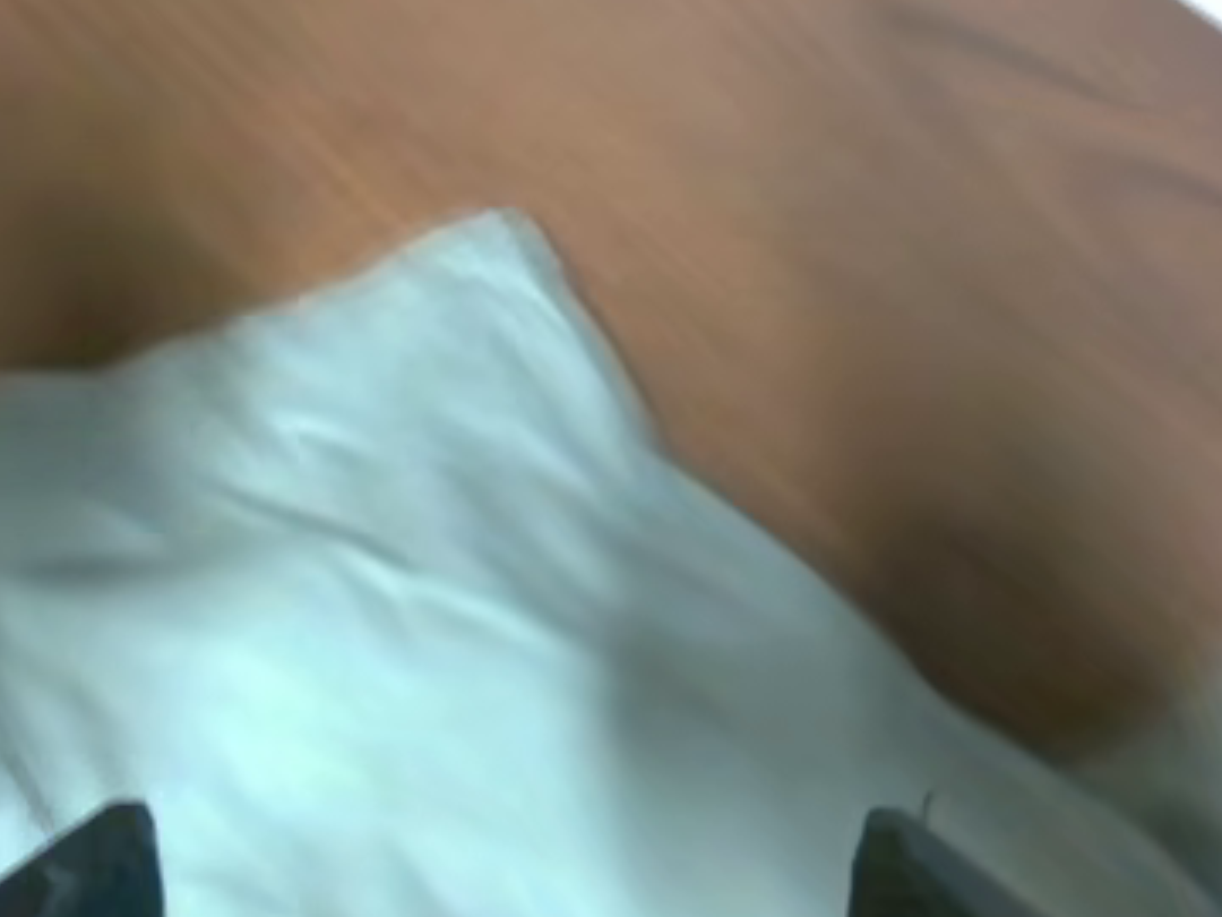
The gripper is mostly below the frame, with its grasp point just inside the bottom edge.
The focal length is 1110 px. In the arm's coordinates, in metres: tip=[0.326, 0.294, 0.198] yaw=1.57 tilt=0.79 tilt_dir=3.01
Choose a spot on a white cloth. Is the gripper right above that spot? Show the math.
White cloth: pixel (300, 579)
Going straight down, the gripper lands at: (405, 889)
Offset right in the image ≈ -0.033 m
Offset up in the image ≈ 0.082 m
Image right, in the arm's axes = (cos(yaw), sin(yaw)) = (cos(1.57), sin(1.57)) = (0.001, 1.000)
Image up, in the arm's axes = (-sin(yaw), cos(yaw)) = (-1.000, 0.001)
Move = offset right × image right + offset up × image up = -0.033 × (0.001, 1.000) + 0.082 × (-1.000, 0.001) = (-0.082, -0.033) m
Target = tip + move = (0.326, 0.294) + (-0.082, -0.033) = (0.244, 0.261) m
Distance to move = √((-0.082)² + (-0.033)²) = 0.088 m
Lined up (within 0.02 m)? 0.088 ≥ 0.02, so no
